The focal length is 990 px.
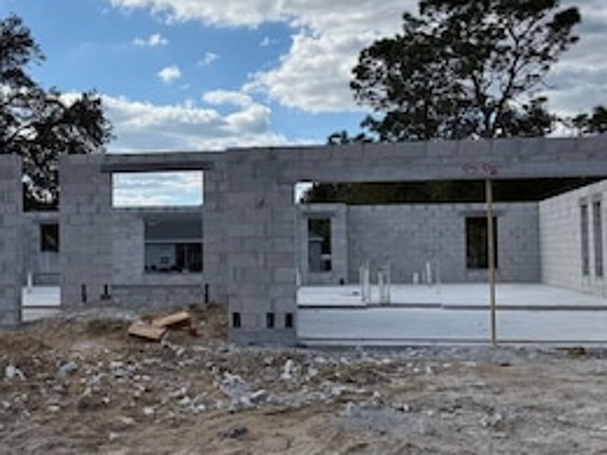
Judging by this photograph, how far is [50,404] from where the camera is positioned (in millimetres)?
9560

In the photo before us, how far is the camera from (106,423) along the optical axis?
8.81 m

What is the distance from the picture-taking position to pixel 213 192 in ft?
64.3

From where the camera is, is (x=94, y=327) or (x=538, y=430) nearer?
(x=538, y=430)

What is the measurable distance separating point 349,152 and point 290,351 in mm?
3044

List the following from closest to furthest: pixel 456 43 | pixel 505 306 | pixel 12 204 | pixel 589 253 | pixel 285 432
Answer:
pixel 285 432
pixel 12 204
pixel 505 306
pixel 589 253
pixel 456 43

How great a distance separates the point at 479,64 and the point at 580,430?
29987 millimetres

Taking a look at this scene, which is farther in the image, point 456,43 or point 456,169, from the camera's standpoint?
point 456,43

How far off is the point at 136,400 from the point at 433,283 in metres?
22.7

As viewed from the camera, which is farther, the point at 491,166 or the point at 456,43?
the point at 456,43

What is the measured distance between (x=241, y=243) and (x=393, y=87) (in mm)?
25294

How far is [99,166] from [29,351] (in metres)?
7.63

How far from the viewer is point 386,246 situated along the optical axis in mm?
32670

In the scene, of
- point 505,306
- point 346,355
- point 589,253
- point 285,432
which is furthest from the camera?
point 589,253

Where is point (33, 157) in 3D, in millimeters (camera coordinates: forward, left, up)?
(37341, 10378, 2692)

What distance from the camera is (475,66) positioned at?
3722cm

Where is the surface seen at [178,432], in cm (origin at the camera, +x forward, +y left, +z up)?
(842, 107, -174)

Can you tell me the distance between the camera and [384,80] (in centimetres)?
3891

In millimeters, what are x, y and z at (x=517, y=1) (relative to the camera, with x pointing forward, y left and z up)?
(36420, -7594, 8147)

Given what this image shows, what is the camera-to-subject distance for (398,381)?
36.4 ft

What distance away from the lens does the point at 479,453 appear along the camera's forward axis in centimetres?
765

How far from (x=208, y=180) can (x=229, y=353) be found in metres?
7.16

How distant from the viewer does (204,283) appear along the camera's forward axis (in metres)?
20.2
